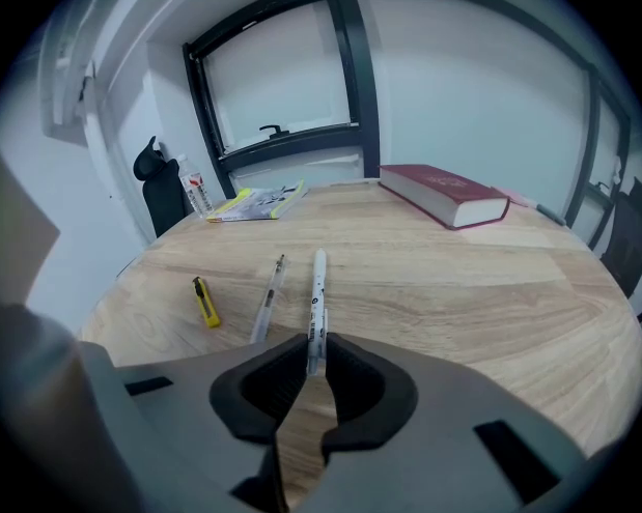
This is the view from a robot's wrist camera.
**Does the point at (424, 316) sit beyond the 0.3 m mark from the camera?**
Nope

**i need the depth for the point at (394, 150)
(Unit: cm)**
Around 68 cm

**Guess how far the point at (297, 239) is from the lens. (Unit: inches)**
Around 10 in

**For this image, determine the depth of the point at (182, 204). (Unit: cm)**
Around 58 cm

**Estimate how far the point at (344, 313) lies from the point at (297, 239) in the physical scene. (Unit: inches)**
Around 6 in

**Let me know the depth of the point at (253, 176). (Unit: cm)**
Around 93 cm

